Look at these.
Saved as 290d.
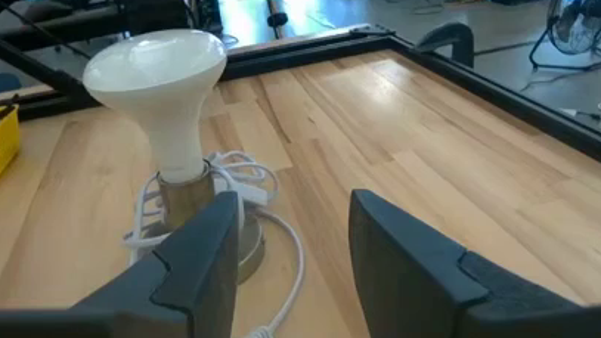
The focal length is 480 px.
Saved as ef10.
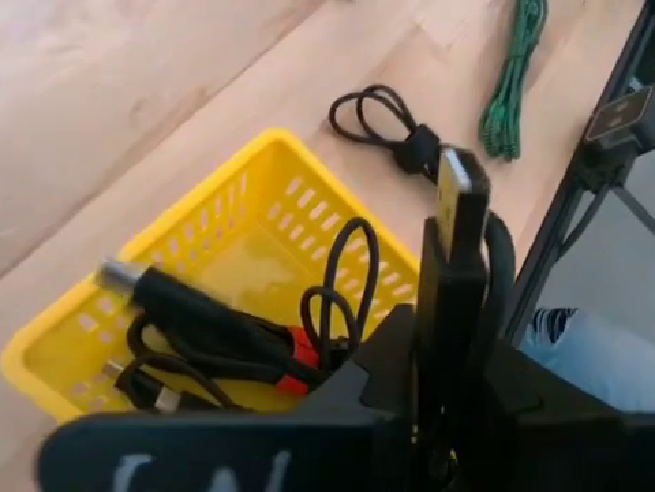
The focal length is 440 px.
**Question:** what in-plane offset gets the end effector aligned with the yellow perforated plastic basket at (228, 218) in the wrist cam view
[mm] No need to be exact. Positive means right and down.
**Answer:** -78, -5

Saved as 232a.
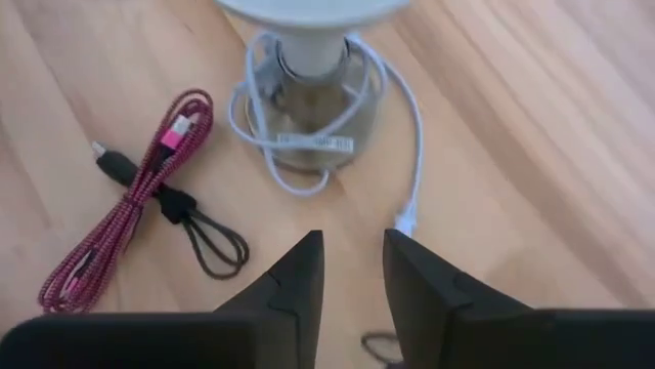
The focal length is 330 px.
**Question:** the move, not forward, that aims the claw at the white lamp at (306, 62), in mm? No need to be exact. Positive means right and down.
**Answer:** -21, -56

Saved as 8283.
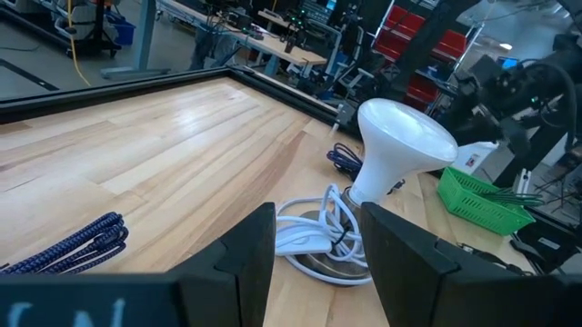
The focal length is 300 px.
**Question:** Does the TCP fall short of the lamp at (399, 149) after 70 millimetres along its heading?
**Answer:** yes

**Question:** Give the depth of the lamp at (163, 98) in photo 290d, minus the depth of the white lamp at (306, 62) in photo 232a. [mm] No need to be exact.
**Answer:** 124

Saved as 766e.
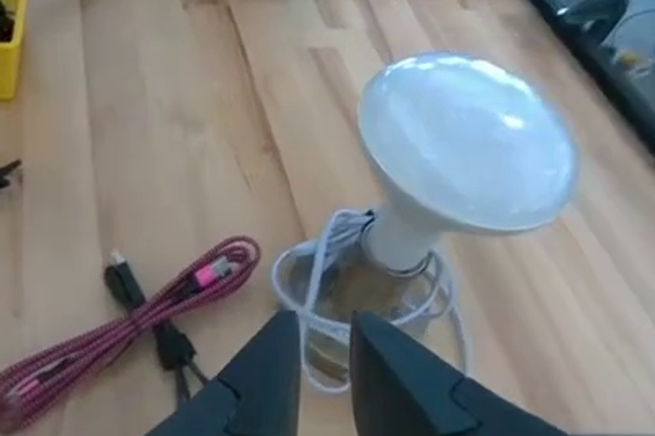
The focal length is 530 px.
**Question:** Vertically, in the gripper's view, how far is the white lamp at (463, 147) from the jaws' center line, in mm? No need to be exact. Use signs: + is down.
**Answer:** -18

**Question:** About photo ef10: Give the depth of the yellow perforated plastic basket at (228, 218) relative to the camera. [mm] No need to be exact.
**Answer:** 185

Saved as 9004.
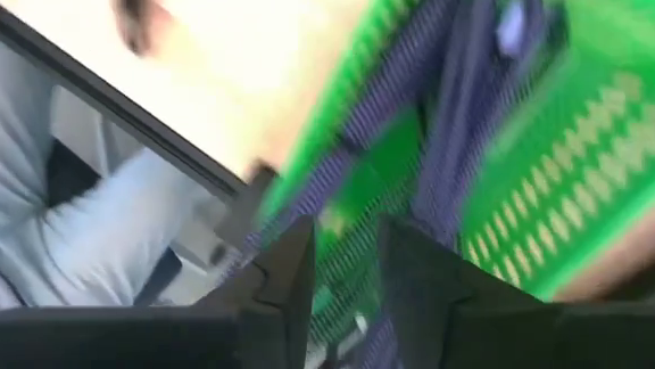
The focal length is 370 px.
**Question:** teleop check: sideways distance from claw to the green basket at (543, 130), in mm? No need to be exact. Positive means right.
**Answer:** 99

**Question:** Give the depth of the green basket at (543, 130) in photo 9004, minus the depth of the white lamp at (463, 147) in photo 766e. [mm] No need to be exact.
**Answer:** -29

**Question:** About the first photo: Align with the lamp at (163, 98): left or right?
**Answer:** left

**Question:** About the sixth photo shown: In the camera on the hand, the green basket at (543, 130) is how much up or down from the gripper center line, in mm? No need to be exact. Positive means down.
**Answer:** -10

